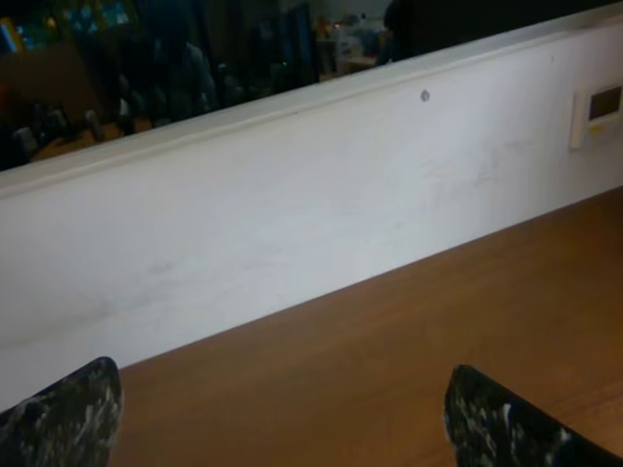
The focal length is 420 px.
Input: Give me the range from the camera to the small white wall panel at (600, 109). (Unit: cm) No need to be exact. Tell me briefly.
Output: Somewhere near 90 cm.
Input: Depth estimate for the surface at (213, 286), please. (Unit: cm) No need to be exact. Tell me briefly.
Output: I'd estimate 76 cm.
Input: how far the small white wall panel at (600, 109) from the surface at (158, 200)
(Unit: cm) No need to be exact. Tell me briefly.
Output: Roughly 90 cm in a straight line.
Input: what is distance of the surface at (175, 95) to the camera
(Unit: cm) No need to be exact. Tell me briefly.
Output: The camera is 65 cm from the surface at (175, 95).
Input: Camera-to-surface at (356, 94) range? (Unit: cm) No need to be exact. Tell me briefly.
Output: Depth: 71 cm.
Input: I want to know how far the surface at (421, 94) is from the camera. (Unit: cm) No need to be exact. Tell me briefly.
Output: The surface at (421, 94) sits about 75 cm away.
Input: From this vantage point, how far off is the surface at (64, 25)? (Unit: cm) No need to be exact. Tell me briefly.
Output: I'd estimate 57 cm.
